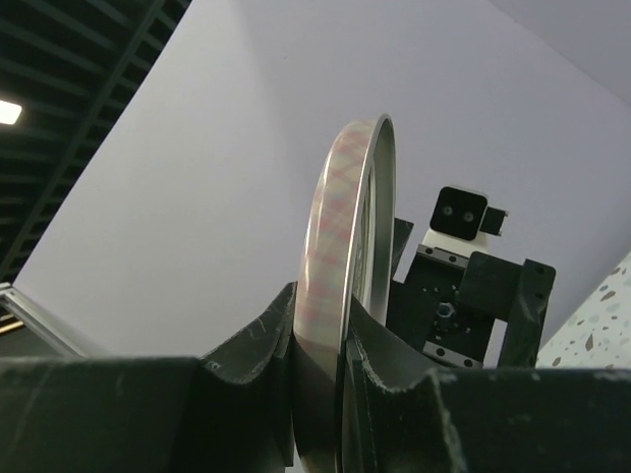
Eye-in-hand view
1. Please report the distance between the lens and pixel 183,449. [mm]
~32 millimeters.
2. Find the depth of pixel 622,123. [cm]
~69.0 centimeters.
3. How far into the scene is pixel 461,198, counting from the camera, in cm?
~34.4 centimeters.
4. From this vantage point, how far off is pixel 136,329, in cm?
~86.6 centimeters.
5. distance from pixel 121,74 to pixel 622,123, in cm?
~284.7 centimeters.
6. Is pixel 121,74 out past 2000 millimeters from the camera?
Yes.
